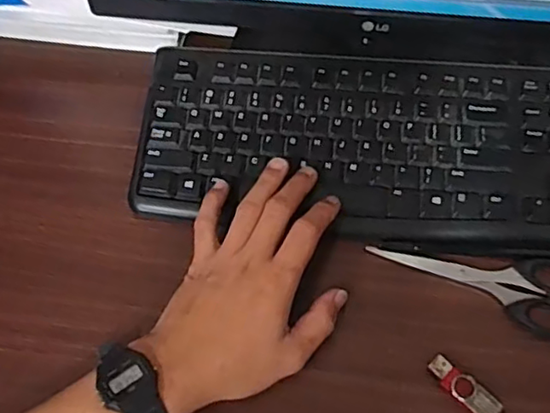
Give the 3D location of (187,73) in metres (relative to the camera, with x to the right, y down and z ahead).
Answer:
(-0.073, -0.111, 0.502)

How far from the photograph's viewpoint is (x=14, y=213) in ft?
1.564

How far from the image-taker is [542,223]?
0.447m

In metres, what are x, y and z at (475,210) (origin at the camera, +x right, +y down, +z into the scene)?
(0.150, 0.003, 0.450)

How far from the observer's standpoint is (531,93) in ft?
1.592

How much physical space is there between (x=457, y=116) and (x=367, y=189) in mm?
96

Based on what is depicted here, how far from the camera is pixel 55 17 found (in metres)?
0.534

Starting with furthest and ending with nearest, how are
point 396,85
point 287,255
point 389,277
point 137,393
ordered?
point 396,85
point 389,277
point 287,255
point 137,393

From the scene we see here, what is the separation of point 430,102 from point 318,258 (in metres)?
0.155

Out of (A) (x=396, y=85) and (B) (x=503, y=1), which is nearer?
(B) (x=503, y=1)

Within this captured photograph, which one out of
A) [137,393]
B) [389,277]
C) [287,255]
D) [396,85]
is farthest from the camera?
[396,85]

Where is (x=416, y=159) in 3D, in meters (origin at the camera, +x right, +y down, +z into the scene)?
(0.110, -0.037, 0.465)

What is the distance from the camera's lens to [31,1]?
1.709 feet

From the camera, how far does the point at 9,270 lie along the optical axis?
0.458m

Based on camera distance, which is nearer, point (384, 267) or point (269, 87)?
point (384, 267)

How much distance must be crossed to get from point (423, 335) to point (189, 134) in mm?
235

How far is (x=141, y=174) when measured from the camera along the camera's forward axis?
0.468 metres

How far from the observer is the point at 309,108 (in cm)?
48.6

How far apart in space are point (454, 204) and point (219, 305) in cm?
19.3

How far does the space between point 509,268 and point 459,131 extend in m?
0.112

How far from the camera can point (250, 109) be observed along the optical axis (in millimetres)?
487

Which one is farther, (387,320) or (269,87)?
(269,87)

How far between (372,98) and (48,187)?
27.2 cm
